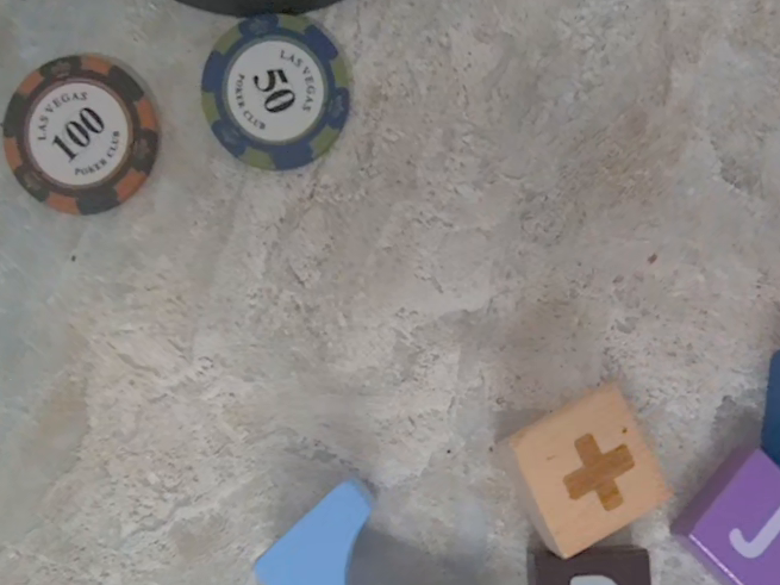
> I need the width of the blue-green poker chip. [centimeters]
About 3.9cm across.
